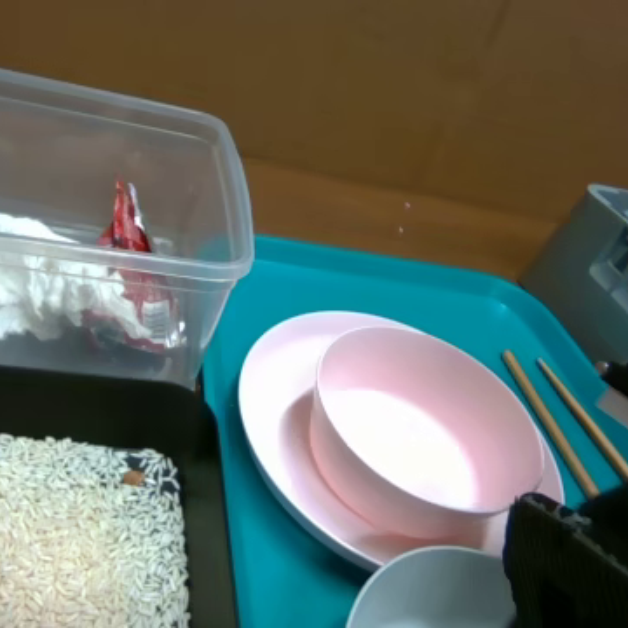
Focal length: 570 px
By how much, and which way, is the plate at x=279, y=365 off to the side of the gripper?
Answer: right: 0.026 m
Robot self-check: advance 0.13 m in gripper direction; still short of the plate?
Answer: yes
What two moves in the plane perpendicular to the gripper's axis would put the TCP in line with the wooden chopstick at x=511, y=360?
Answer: right: 0.202 m / down: 0.141 m
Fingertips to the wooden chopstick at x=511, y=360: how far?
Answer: around 0.380 m
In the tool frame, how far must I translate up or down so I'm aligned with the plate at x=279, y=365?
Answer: down: 0.104 m
